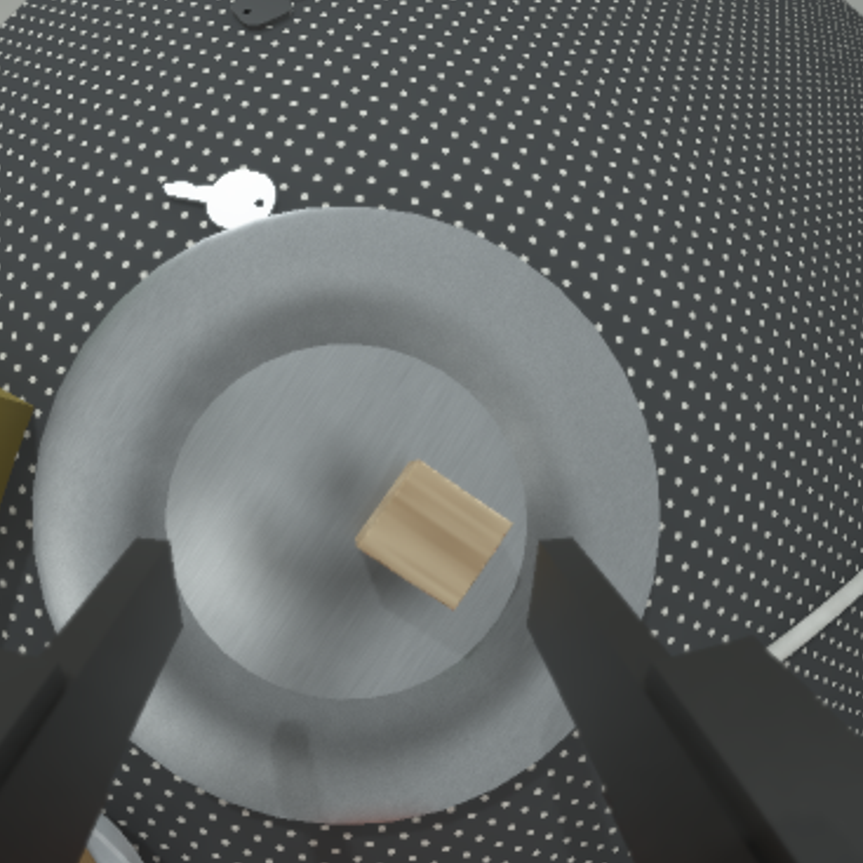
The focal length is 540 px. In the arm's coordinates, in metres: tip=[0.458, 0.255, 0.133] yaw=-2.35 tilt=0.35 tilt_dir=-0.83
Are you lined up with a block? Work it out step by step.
Block: pixel (433, 534)
Going straight down, the gripper lands at: (350, 548)
Gap right in the picture ≈ 0.022 m
Gap up in the picture ≈ 0.006 m
Picture right, in the arm's axes = (cos(yaw), sin(yaw)) = (cos(-2.35), sin(-2.35)) = (-0.703, -0.711)
Picture up, in the arm's axes = (-sin(yaw), cos(yaw)) = (0.711, -0.703)
Move = gap right * picture right + gap up * picture up = 0.022 * (-0.703, -0.711) + 0.006 * (0.711, -0.703) = (-0.011, -0.020) m
Target = tip + move = (0.458, 0.255) + (-0.011, -0.020) = (0.447, 0.235) m
Length of the move = sqrt((-0.011)^2 + (-0.020)^2) = 0.023 m
Lined up (within 0.02 m)? 0.023 >= 0.02, so no
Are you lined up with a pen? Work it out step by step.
Pen: pixel (828, 610)
Going straight down, the gripper lands at: (350, 548)
Gap right in the picture ≈ 0.205 m
Gap up in the picture ≈ -0.049 m
Picture right, in the arm's axes = (cos(yaw), sin(yaw)) = (cos(-2.35), sin(-2.35)) = (-0.703, -0.711)
Picture up, in the arm's axes = (-sin(yaw), cos(yaw)) = (0.711, -0.703)
Move = gap right * picture right + gap up * picture up = 0.205 * (-0.703, -0.711) + (-0.049) * (0.711, -0.703) = (-0.179, -0.111) m
Target = tip + move = (0.458, 0.255) + (-0.179, -0.111) = (0.279, 0.144) m
Length of the move = sqrt((-0.179)^2 + (-0.111)^2) = 0.211 m
Lined up (within 0.02 m)? 0.211 >= 0.02, so no
